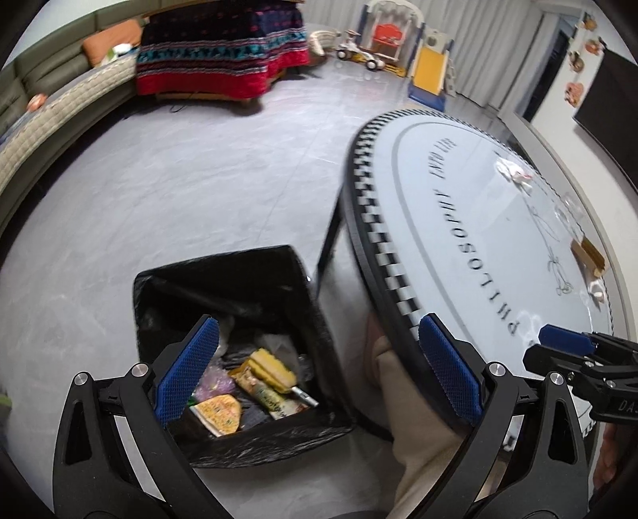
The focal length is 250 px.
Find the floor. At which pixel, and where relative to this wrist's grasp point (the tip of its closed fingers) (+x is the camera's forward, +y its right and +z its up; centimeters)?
(160, 192), offset (62.9, -60.2, 26.8)

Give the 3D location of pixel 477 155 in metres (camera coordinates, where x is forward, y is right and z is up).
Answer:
(0.426, 0.341, 0.215)

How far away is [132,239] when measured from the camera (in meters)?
0.637

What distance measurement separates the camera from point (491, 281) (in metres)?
0.238

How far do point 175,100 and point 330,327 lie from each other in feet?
5.425

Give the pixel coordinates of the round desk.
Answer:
(471,224)

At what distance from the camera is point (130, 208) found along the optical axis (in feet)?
2.289

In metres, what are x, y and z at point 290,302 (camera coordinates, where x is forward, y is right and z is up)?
(0.500, -0.062, -0.098)

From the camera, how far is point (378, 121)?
0.392 meters

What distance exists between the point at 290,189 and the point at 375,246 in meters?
0.686

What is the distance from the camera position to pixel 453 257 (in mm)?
245

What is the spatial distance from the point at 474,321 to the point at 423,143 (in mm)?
318

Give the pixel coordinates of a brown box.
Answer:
(588,256)

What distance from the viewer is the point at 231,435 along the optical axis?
31.5cm

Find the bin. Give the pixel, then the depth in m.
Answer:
(239, 351), 0.524 m

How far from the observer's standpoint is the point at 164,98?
1098mm

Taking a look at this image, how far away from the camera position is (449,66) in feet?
6.869

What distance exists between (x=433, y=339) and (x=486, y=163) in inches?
19.80

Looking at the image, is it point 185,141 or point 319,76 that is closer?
point 185,141

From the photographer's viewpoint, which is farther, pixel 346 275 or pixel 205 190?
pixel 205 190

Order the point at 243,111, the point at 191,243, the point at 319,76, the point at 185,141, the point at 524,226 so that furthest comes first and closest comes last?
the point at 319,76 → the point at 243,111 → the point at 185,141 → the point at 191,243 → the point at 524,226
